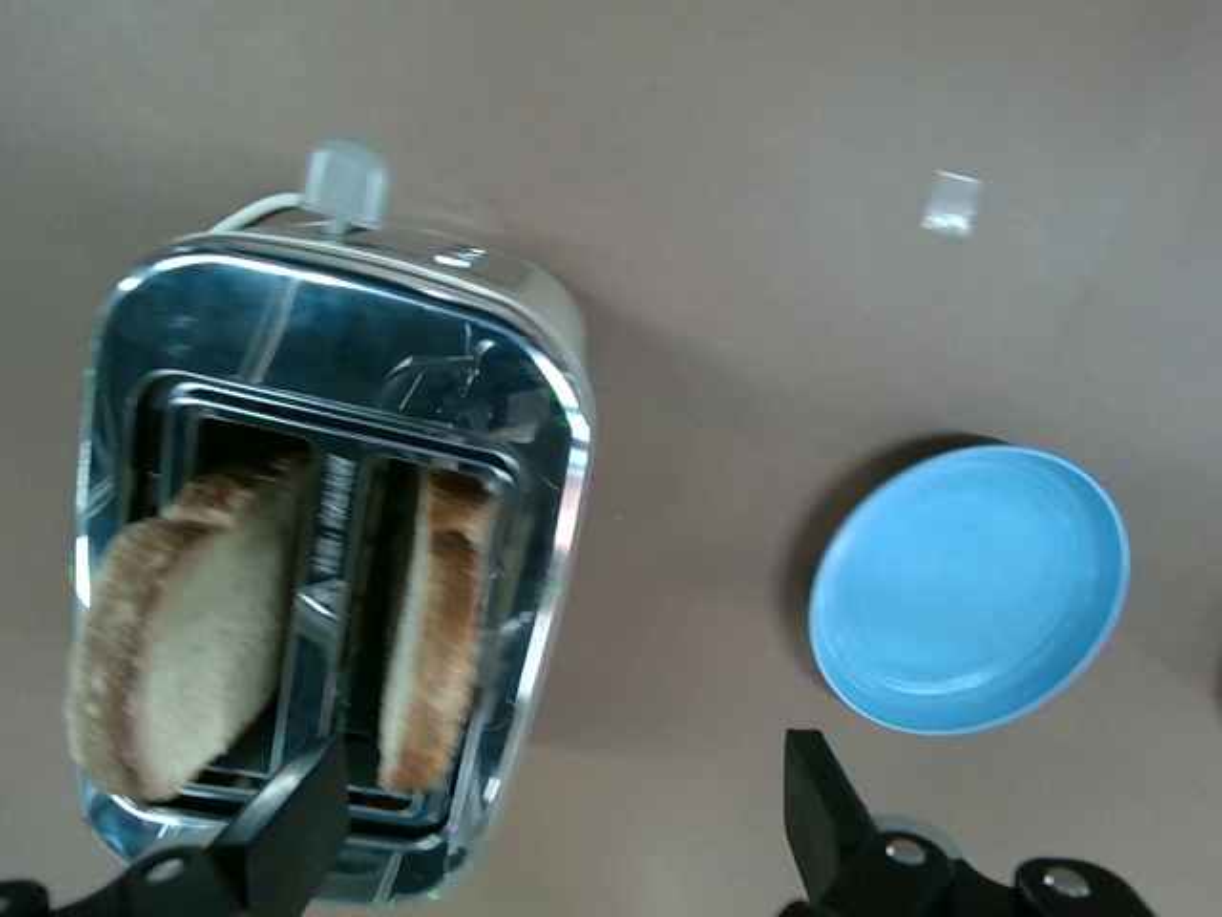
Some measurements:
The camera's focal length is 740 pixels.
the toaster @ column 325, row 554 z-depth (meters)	0.236
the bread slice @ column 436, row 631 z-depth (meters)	0.221
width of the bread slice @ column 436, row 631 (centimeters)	2.8
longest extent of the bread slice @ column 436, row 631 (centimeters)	9.7
